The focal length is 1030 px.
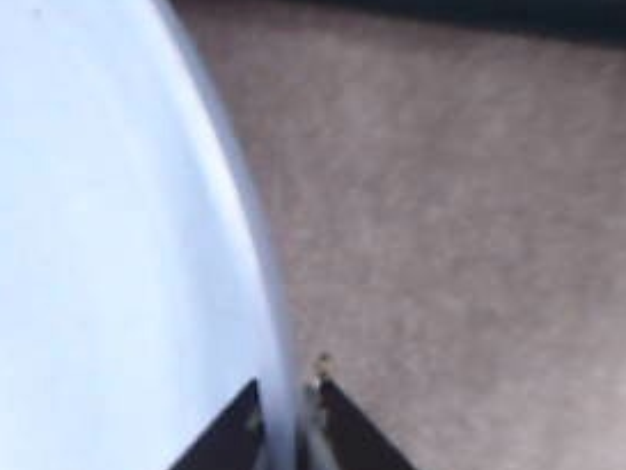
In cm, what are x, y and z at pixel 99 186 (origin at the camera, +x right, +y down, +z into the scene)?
(-3.1, -0.7, 14.9)

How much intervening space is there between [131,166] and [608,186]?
0.14 metres

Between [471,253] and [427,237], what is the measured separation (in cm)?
1.1

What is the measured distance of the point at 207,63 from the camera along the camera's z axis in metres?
0.27

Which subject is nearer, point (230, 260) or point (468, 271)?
point (230, 260)

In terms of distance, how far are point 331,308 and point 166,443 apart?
113mm

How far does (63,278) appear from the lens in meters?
0.16

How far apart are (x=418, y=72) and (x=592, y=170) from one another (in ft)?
0.16

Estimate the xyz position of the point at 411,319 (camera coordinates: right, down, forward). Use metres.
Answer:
(0.024, 0.021, 0.257)

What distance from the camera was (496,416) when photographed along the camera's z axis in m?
0.25

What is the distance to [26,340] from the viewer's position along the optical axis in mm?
165

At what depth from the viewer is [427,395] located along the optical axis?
0.837ft

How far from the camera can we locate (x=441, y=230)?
256mm

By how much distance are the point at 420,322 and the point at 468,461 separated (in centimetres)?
3.5

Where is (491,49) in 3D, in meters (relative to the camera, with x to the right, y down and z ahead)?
(0.044, -0.046, 0.254)

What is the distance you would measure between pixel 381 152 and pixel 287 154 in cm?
2.5

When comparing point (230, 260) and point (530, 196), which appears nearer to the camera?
point (230, 260)

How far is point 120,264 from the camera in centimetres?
15.2

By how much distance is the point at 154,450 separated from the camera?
0.16 metres

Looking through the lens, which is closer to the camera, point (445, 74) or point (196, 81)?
point (196, 81)

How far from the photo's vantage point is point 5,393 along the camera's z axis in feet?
0.56
